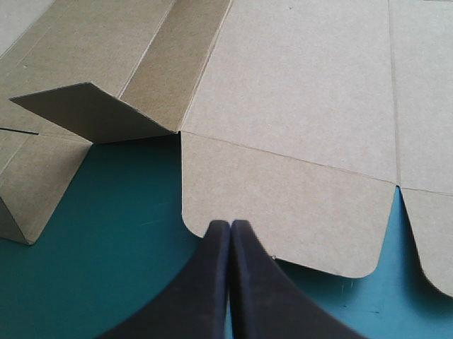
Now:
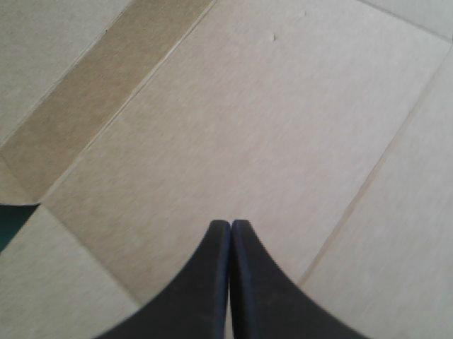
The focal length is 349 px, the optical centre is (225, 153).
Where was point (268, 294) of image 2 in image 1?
on the gripper
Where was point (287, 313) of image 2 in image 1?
on the gripper
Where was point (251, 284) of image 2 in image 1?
on the gripper
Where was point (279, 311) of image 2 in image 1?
on the gripper
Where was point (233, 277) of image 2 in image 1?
on the gripper
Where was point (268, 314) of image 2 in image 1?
on the gripper
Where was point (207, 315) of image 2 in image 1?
on the gripper
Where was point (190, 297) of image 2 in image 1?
on the gripper
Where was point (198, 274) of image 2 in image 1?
on the gripper
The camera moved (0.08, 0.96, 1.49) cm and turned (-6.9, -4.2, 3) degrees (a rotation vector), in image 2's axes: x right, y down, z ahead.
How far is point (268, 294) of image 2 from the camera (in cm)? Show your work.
Same point in image 1: it moves with the camera, so can't triangulate
Estimated depth ≈ 7.5 cm
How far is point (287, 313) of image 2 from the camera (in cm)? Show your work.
Same point in image 1: it moves with the camera, so can't triangulate
Estimated depth ≈ 6.8 cm
